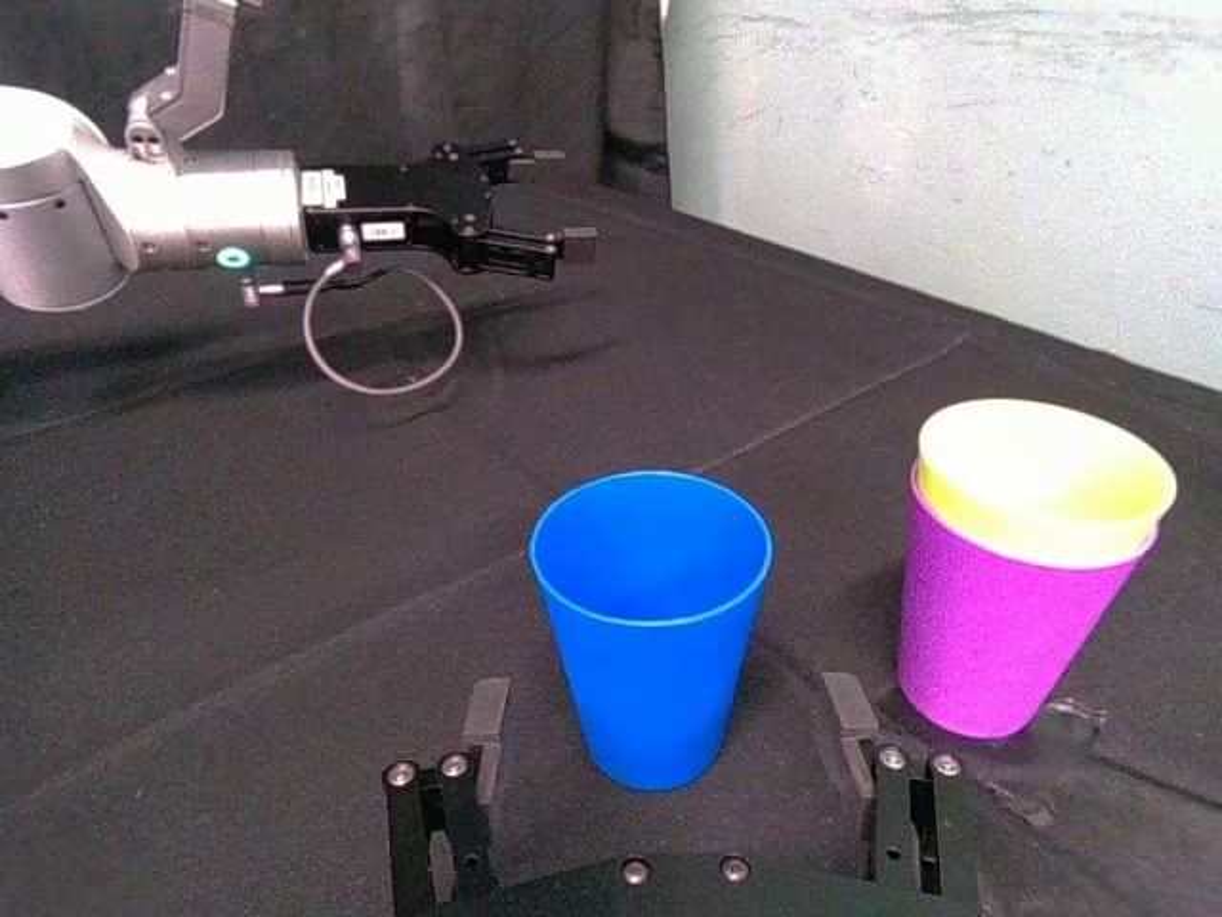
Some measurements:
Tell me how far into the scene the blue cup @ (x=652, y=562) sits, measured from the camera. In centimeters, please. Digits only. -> 24.1
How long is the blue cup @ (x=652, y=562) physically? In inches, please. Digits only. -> 3.6
